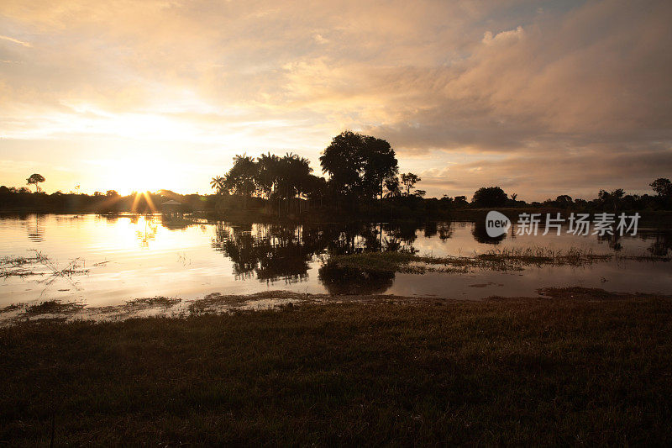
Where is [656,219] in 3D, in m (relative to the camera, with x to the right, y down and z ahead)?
(73.63, -0.96, 79.88)

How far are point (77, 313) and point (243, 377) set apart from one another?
9.30 metres

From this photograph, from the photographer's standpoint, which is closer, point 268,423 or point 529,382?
point 268,423

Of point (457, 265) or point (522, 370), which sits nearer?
point (522, 370)

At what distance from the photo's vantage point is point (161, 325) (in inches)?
385

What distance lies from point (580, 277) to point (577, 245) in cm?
1783

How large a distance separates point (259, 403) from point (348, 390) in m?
1.50

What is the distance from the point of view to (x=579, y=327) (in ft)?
30.1

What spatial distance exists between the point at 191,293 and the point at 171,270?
652 cm

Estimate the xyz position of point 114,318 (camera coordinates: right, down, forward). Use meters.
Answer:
(-7.30, 3.13, 11.46)

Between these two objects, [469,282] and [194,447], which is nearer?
[194,447]

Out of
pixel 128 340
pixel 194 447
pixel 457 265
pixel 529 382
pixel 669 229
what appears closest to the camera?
pixel 194 447

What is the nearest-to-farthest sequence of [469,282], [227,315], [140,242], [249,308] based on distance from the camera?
[227,315], [249,308], [469,282], [140,242]

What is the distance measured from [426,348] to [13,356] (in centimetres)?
896

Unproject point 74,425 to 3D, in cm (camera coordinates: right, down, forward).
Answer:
(-380, 293, 505)

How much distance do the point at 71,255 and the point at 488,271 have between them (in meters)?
29.1

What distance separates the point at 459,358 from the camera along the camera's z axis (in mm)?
7191

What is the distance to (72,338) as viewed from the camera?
28.7 feet

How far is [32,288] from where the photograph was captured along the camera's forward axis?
51.5 ft

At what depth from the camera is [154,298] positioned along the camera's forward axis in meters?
14.3

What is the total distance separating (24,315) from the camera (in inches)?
465

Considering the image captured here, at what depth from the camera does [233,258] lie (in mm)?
26188

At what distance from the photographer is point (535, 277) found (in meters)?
20.7
